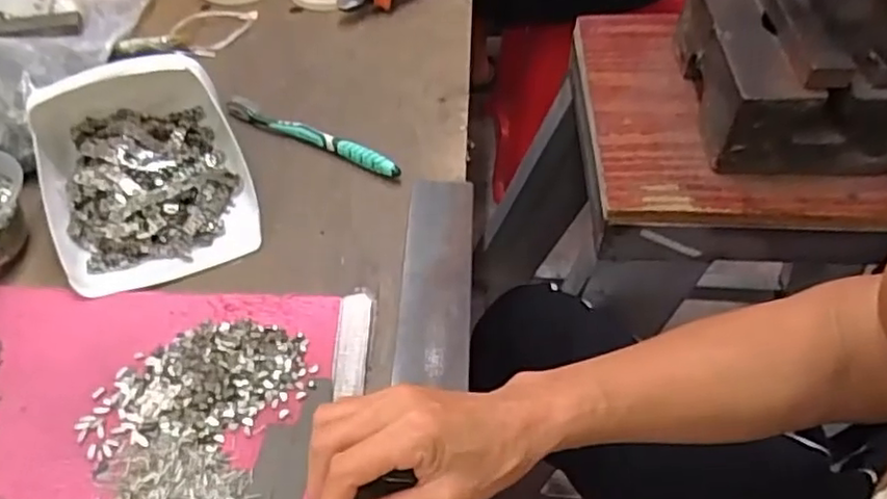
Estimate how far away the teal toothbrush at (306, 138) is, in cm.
58.7
